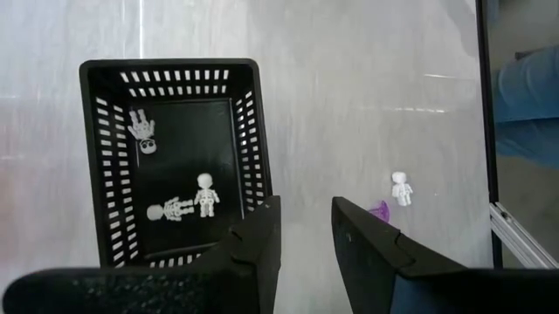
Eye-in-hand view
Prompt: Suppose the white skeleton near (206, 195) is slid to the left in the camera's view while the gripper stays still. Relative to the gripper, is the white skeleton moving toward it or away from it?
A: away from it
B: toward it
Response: A

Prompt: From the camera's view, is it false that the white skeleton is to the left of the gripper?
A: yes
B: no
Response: B

